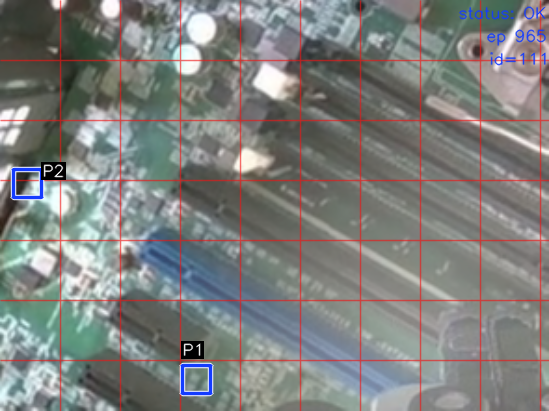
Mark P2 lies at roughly 9.8 inches from the camera.
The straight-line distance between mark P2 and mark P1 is 2.9 inches.
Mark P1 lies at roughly 9.5 inches from the camera.
